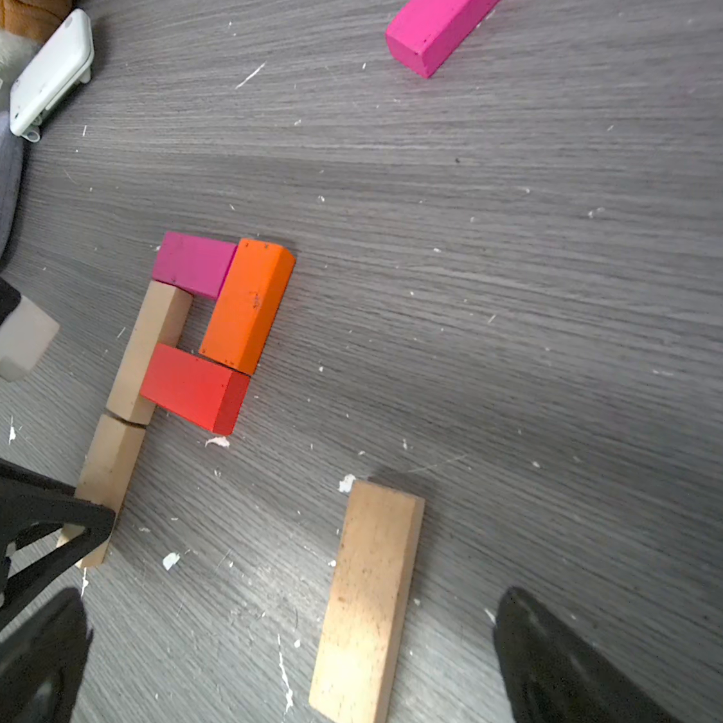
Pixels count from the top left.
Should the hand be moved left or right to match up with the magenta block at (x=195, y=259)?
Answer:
The answer is left.
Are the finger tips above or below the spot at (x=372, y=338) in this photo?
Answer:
In the photo, the finger tips are below the spot at (x=372, y=338).
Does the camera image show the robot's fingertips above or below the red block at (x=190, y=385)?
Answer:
The robot's fingertips appear below the red block at (x=190, y=385) in the camera image.
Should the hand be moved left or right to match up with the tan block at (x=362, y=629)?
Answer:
The answer is right.
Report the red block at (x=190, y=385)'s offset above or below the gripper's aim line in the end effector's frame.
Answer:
It's 0.8 inches down.
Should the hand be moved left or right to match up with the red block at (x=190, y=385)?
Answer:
The answer is left.
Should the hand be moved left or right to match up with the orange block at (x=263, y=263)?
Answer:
The answer is left.
